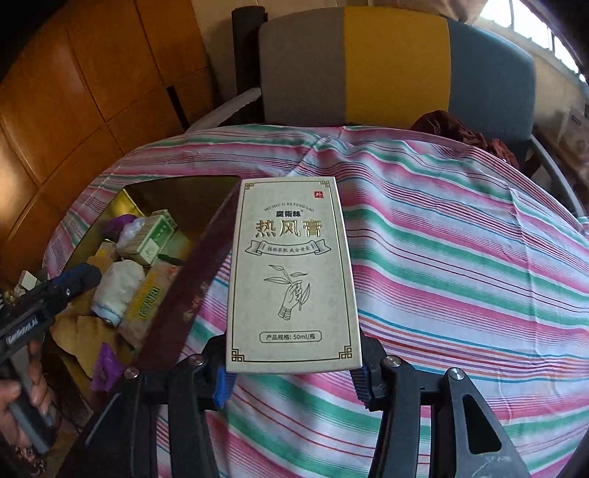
**Question:** What's the minimum gripper opening that fits around the white box at x=291, y=307?
**Answer:** 0.049 m

**Question:** Along the viewing direction, how far away is the white box at x=291, y=307?
**Answer:** 0.084 m

